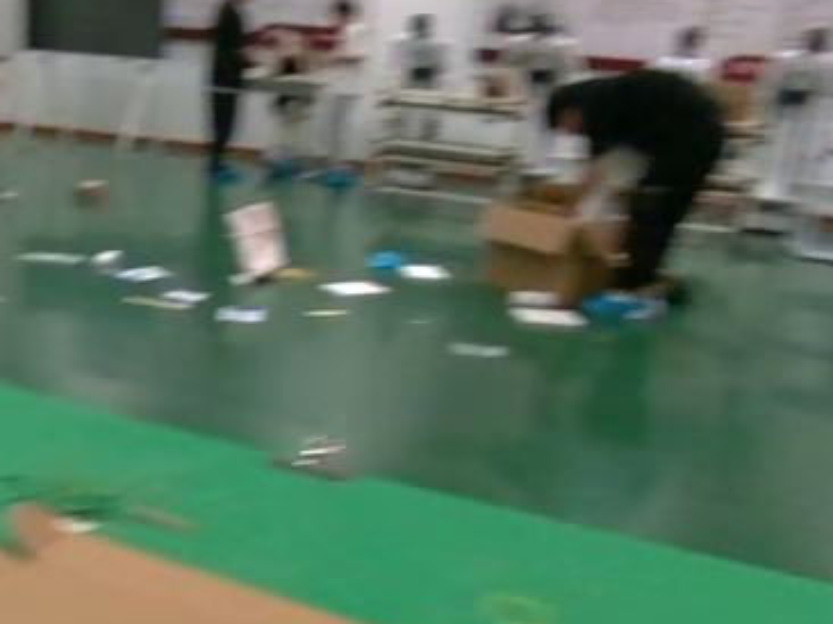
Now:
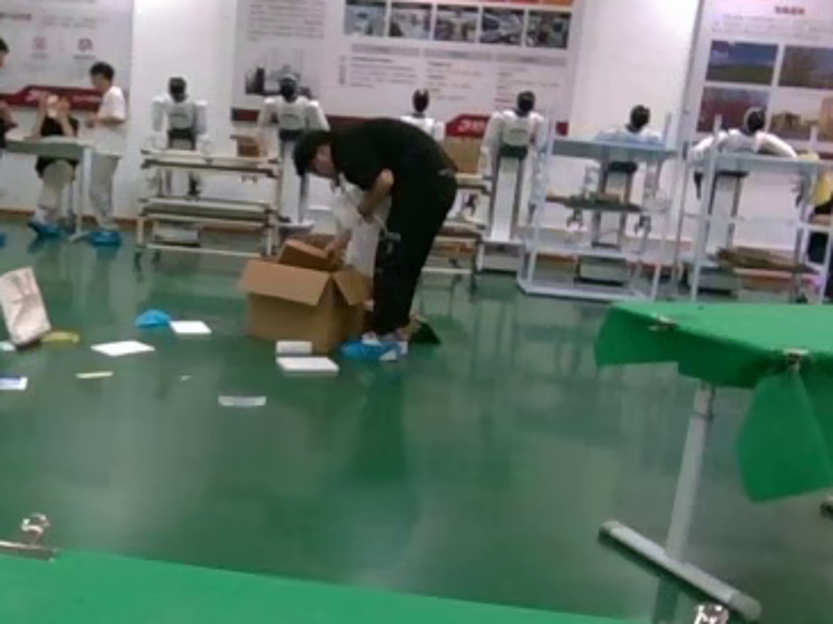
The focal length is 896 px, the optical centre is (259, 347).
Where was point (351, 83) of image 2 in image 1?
[611, 19]
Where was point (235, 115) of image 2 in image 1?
[480, 53]
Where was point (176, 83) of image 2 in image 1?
[419, 20]
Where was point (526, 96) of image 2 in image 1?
[818, 34]
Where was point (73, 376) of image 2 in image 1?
[304, 313]
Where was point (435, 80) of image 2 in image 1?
[709, 16]
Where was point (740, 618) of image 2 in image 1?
out of view
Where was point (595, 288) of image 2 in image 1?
out of view
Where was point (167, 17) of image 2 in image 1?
out of view
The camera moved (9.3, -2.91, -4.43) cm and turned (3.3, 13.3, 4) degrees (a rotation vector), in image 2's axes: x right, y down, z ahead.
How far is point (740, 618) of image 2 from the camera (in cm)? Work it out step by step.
In image 1: out of view, so can't triangulate
Depth: about 228.6 cm
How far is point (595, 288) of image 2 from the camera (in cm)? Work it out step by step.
In image 1: out of view, so can't triangulate
Depth: about 605.8 cm
